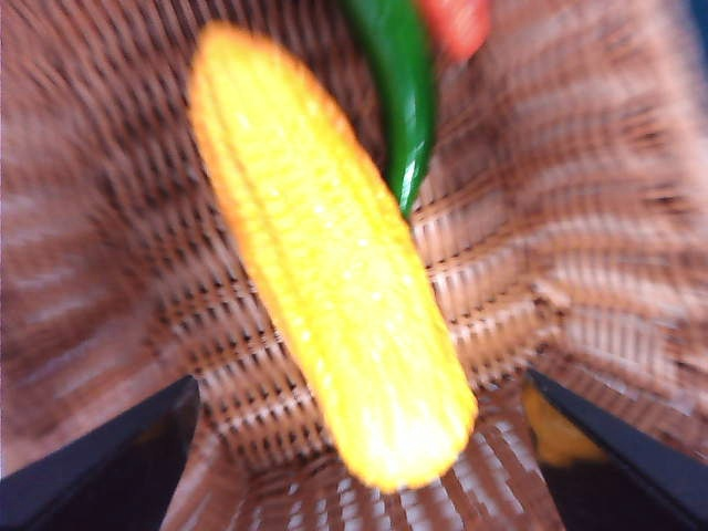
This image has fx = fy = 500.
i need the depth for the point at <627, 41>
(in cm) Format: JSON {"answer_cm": 12.5}
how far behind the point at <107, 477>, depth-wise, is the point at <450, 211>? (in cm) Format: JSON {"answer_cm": 8.7}
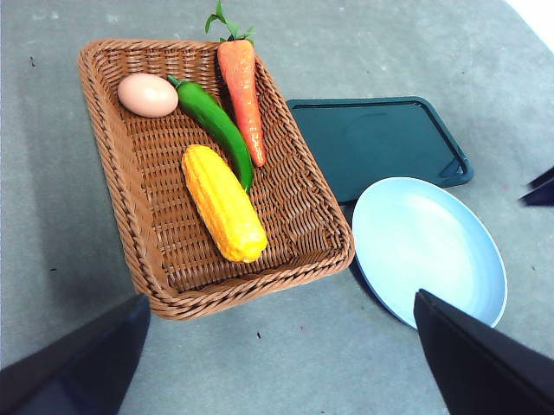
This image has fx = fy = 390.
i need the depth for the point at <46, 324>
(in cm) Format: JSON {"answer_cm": 30.7}
